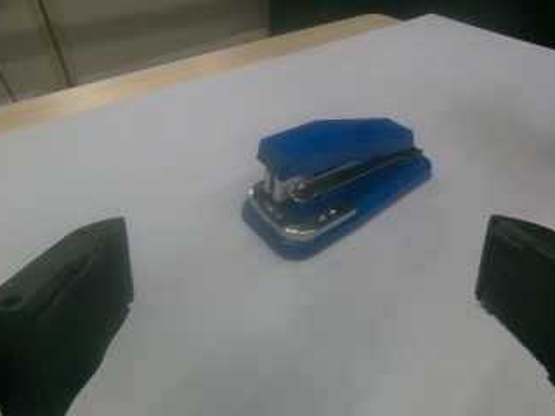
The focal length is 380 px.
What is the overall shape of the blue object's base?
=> Long with rounded corners
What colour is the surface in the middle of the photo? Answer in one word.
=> White
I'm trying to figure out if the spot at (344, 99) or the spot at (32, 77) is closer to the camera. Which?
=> spot at (344, 99)
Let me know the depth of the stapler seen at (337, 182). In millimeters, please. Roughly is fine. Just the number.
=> 223
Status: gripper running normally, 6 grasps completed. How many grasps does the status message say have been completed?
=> 6 grasps
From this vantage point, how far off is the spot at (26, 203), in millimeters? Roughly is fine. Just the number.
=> 238
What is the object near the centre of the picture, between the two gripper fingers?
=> A blue stapler
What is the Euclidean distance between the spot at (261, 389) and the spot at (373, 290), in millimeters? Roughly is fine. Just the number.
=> 78
